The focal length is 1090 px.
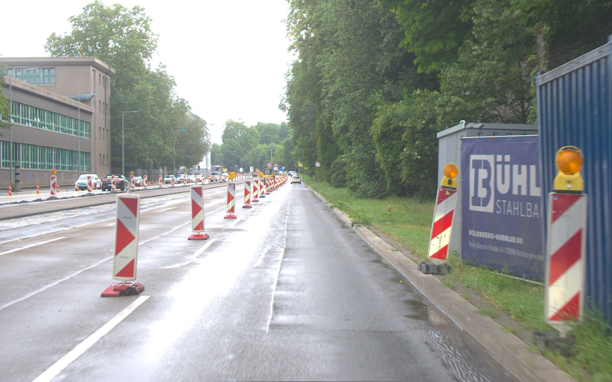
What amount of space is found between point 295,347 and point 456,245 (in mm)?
6208

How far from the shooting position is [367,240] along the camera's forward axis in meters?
24.8

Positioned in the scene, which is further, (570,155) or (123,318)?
(123,318)

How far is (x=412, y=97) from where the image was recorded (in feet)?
151

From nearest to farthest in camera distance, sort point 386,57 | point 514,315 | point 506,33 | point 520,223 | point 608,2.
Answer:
point 514,315, point 520,223, point 608,2, point 506,33, point 386,57

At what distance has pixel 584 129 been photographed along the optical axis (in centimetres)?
945

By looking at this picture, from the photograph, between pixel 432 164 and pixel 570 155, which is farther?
pixel 432 164

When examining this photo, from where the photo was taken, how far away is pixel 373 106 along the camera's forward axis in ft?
176

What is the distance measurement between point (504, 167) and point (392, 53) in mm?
38238

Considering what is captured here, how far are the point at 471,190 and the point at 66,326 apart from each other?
665 cm

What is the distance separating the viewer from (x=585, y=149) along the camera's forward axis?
929 centimetres

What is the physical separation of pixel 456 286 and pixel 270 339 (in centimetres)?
400

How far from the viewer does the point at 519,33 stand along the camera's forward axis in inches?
920

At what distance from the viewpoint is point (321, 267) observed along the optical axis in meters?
17.6

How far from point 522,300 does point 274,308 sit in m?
2.96

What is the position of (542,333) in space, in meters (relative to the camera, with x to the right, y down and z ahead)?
(1.99, 1.21, 9.08)

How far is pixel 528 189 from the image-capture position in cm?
1372

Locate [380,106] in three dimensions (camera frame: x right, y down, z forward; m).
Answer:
(3.77, -3.96, 53.82)

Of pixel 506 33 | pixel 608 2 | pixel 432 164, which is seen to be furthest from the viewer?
pixel 432 164

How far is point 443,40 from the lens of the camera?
92.9ft

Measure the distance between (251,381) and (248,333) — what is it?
7.68ft

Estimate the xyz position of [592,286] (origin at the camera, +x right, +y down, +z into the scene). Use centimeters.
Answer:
(224, 76, 848)

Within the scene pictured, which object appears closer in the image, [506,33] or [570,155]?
[570,155]
